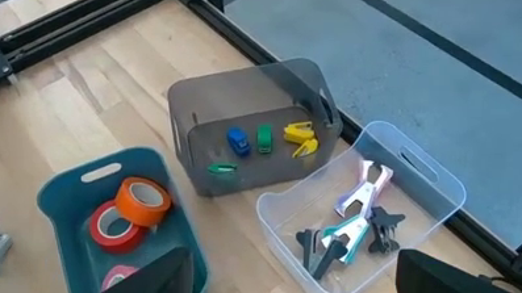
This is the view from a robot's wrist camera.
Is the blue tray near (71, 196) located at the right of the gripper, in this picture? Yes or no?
No

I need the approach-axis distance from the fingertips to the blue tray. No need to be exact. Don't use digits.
Thirty-seven centimetres

